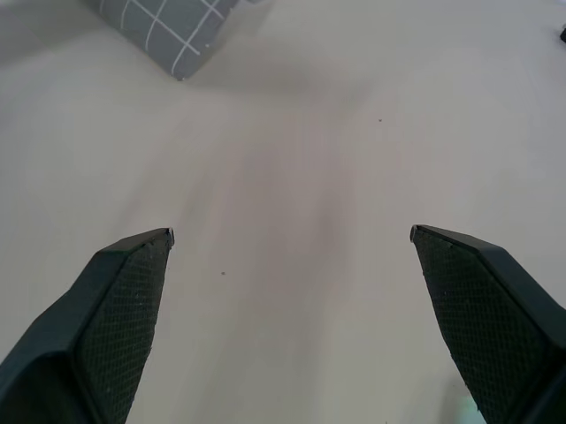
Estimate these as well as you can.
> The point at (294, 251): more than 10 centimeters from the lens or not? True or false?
true
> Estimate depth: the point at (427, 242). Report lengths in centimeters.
Maybe 9.4 centimeters.
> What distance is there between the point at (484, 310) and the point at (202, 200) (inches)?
I'd say 7.0 inches.
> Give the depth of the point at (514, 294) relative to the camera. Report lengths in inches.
Around 2.5 inches.
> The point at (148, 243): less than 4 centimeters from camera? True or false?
false
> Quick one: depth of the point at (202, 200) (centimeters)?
Approximately 22.0 centimeters.
